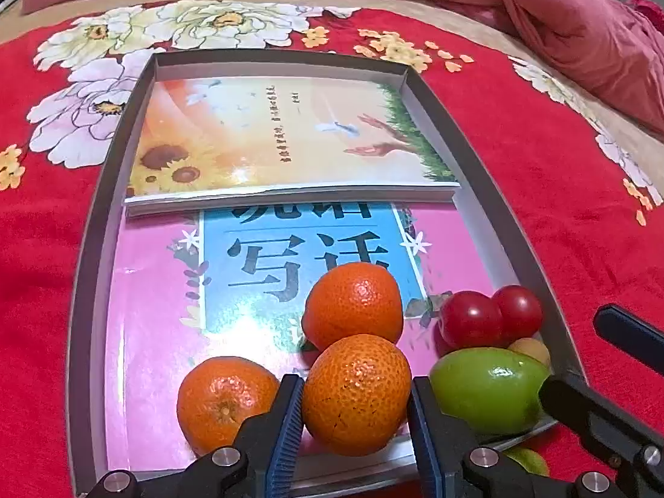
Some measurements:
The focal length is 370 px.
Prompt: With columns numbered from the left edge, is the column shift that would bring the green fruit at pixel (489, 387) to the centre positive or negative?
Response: Negative.

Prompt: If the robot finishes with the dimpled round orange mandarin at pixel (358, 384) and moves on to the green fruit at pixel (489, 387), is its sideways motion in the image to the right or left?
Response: Right.

